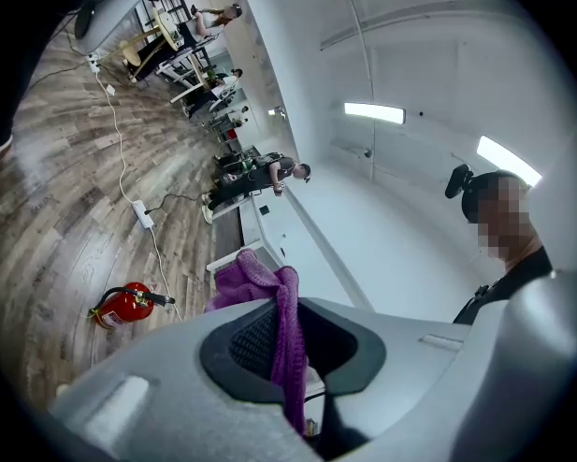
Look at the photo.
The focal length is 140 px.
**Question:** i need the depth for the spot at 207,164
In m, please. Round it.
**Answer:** 2.7 m.

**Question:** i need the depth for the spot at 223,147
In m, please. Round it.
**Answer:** 4.7 m.

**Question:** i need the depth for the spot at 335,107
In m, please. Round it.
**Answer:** 2.7 m.

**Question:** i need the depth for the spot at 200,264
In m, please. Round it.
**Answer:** 1.3 m.

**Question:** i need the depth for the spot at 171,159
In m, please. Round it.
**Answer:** 1.4 m.

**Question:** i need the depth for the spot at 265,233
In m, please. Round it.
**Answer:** 1.4 m.

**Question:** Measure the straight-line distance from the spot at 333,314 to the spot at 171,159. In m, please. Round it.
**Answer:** 2.3 m.

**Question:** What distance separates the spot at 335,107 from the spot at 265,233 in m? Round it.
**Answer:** 3.5 m.

